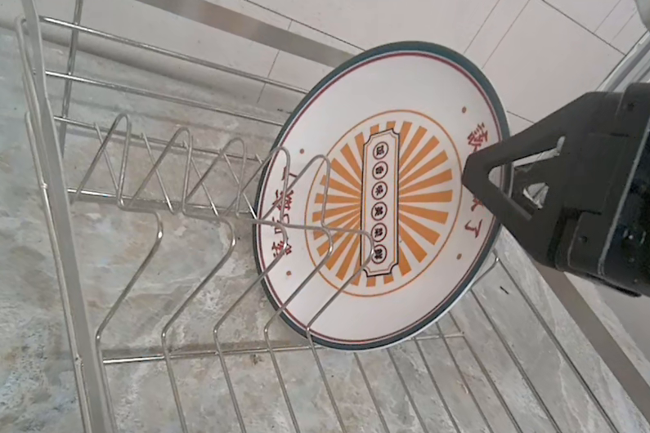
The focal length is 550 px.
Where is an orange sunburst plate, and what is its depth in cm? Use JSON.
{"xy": [378, 200], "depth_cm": 33.7}
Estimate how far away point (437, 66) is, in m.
0.32
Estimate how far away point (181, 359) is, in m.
0.31
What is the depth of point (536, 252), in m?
0.23
